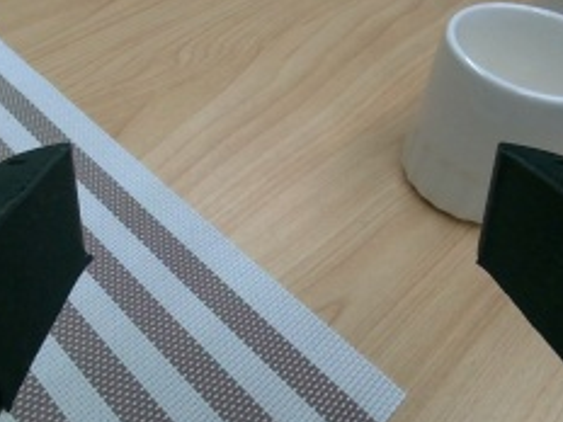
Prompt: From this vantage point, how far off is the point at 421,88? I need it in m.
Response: About 0.284 meters from the camera.

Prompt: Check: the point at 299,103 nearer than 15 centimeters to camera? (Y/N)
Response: N

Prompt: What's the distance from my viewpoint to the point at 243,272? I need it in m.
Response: Roughly 0.198 meters.

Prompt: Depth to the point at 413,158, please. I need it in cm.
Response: It's 22.5 centimeters away.

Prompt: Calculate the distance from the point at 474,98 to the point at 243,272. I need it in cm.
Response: About 10.2 centimeters.

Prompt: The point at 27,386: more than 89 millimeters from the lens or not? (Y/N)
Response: Y

